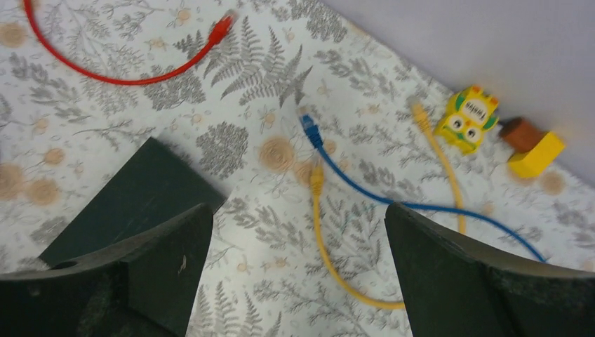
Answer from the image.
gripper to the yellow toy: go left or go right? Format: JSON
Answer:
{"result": "right"}
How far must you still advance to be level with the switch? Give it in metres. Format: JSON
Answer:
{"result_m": 0.086}
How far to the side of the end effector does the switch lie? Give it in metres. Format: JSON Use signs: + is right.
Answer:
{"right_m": -0.165}
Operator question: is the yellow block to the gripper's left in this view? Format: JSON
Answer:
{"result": false}
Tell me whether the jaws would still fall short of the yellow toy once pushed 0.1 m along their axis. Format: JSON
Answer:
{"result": true}
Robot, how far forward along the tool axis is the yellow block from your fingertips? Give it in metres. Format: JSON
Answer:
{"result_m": 0.148}
